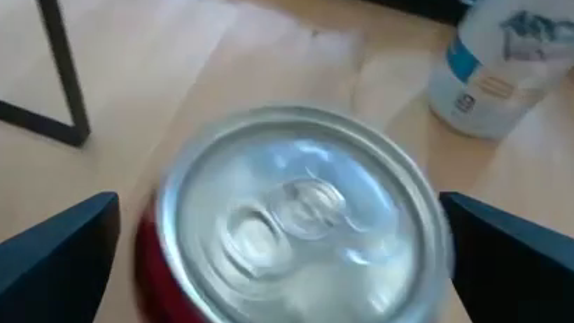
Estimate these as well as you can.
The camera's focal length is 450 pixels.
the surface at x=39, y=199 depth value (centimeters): 20.6
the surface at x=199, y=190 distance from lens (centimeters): 8.8
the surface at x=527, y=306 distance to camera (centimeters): 8.3
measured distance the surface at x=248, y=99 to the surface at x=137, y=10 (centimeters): 10.9
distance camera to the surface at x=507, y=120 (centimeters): 27.1
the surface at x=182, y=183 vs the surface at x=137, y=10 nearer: surface at x=182, y=183
